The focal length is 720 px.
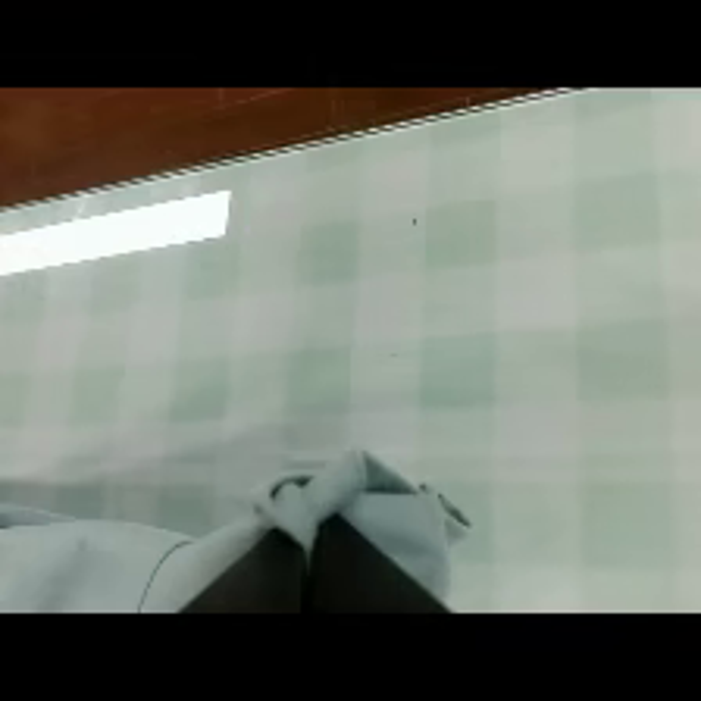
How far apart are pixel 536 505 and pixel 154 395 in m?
0.227

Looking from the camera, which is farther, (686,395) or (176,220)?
(176,220)

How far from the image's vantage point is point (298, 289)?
410mm

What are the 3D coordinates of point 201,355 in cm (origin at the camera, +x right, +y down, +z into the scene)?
(-6.0, -2.1, 42.5)

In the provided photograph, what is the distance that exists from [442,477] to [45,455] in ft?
0.833

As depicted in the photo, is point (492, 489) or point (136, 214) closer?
point (492, 489)

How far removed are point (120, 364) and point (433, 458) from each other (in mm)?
209

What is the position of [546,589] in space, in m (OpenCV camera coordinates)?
(0.106, 0.088, 0.315)

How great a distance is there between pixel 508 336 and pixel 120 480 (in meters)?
0.234

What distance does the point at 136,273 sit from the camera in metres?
0.466

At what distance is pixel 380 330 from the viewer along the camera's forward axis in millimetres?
382

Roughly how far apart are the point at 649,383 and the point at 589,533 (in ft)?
0.236

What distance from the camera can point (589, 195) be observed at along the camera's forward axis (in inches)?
14.07

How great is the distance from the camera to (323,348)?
1.288 ft

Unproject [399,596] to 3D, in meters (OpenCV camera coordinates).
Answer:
(0.018, 0.040, 0.138)

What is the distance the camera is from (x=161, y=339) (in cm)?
44.1

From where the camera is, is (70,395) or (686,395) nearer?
(686,395)

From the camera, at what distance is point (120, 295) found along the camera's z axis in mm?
466

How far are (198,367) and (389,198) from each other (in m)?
0.147

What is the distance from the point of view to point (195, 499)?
15.71 inches

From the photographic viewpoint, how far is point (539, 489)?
0.327 m
